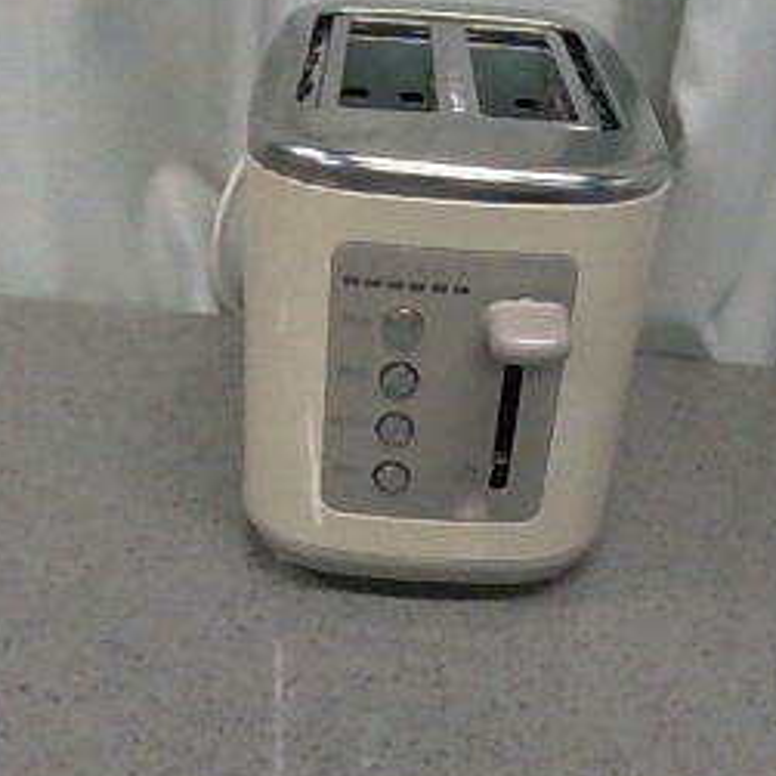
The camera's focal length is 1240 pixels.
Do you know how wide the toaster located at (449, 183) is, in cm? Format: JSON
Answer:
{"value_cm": 14.5}
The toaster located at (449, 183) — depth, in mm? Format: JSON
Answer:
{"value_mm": 409}
